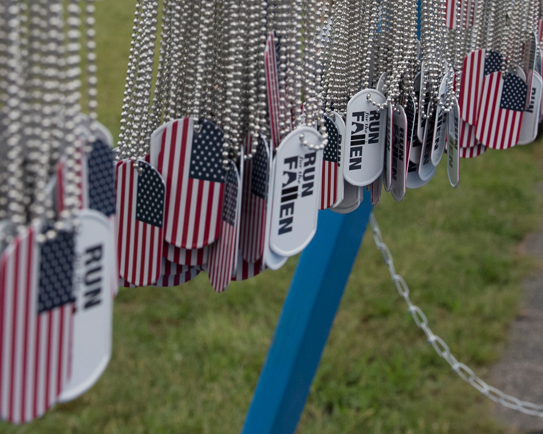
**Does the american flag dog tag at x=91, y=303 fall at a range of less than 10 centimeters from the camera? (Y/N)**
N

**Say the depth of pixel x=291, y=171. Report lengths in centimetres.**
31.5 centimeters

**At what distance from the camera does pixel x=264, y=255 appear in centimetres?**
31.8 centimeters

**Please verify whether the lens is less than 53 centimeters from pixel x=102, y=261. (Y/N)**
Y

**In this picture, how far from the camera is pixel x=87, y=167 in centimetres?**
25.2 centimeters

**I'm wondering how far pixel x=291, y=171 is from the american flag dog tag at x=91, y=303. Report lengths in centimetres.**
9.3 centimeters

